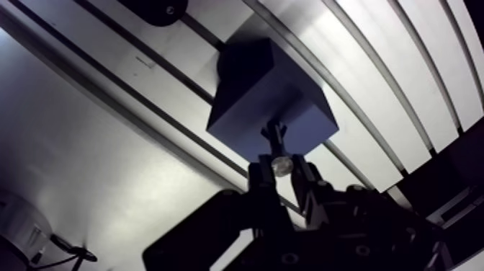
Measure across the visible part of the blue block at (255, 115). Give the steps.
Actual span ≈ 9.2 cm
Endpoints: (226, 145), (301, 68)
Span in pixels = √((301 − 226)² + (145 − 68)²) = 107 px
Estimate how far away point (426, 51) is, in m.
0.23
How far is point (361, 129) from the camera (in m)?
0.28
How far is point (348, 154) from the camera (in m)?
0.31
